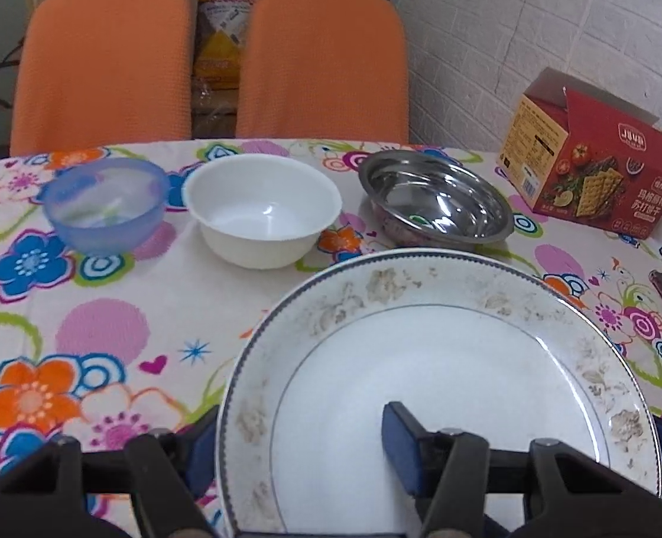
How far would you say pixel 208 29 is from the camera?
101.5 cm

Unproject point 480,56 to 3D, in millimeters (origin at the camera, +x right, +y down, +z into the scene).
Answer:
(333, -480, 865)

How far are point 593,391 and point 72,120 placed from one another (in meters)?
0.896

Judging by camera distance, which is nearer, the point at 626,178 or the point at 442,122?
the point at 626,178

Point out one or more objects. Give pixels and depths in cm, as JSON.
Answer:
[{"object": "plate", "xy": [438, 362], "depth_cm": 16.9}]

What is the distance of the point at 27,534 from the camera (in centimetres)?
4.8

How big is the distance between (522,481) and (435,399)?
70mm

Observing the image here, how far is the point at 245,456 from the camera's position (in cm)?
12.3

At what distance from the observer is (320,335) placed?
16.0cm

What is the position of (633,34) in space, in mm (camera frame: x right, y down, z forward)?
(476, -383, 500)

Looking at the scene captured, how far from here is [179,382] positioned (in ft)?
0.788

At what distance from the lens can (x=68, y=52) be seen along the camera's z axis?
65.4 cm

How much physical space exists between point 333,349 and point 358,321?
16 millimetres

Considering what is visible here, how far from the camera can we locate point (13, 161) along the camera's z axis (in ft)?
1.241

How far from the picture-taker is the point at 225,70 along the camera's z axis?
1.087m

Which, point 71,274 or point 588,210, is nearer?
point 71,274

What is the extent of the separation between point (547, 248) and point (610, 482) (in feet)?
1.331

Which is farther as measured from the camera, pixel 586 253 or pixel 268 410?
pixel 586 253
